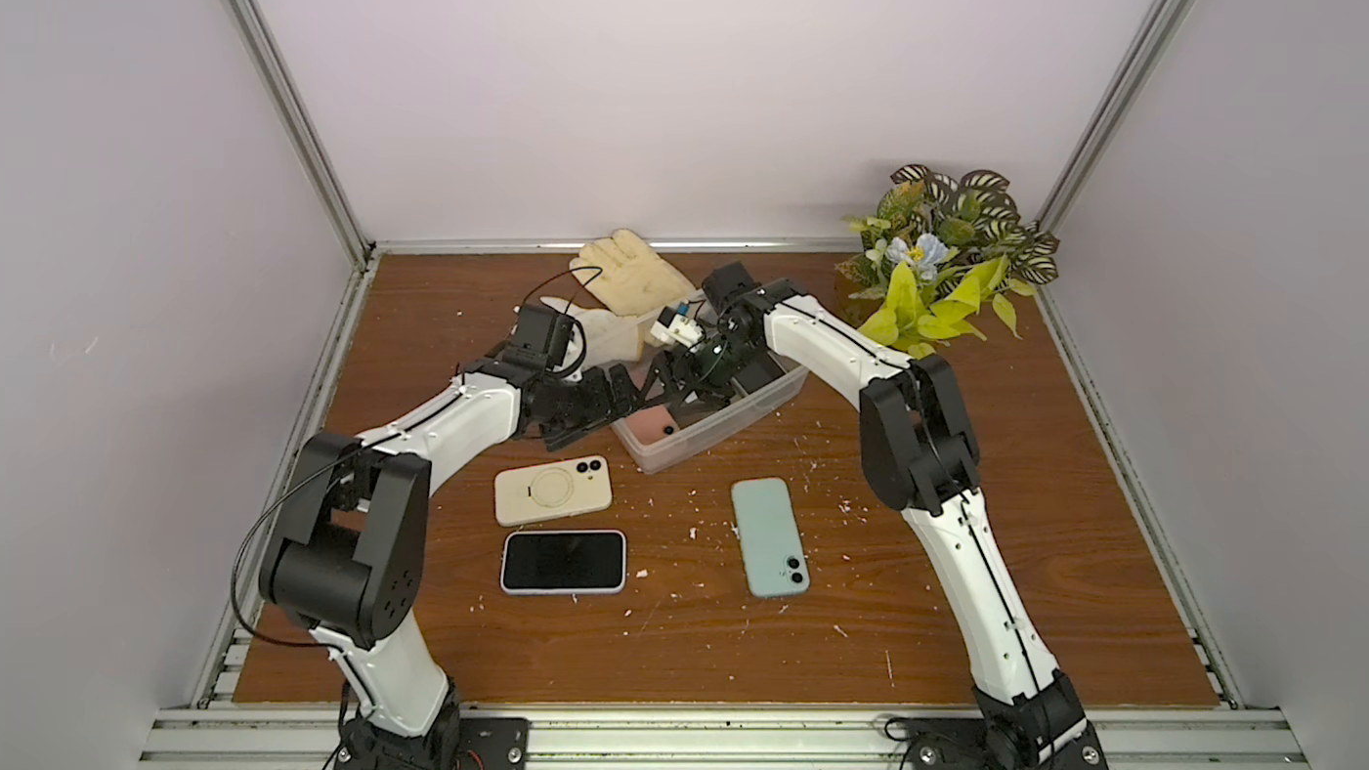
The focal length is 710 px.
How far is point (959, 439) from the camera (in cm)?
66.7
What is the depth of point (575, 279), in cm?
119.4
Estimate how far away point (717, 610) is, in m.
0.85
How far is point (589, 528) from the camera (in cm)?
93.2
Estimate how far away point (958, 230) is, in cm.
92.2
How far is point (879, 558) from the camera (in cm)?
89.0
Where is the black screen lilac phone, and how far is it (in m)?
(534, 563), 0.891 m
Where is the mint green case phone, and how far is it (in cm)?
(772, 535), 90.4 cm
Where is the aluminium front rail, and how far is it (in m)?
(579, 758), 0.764 m
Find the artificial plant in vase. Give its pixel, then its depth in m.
(938, 255), 0.843 m
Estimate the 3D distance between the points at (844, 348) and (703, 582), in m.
0.36
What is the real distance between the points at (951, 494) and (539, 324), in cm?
44.5
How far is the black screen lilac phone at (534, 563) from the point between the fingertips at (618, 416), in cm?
21.1
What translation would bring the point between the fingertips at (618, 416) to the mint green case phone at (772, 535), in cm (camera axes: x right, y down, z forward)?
19.9, 14.6, -4.2
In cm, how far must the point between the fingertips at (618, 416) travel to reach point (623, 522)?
13.6
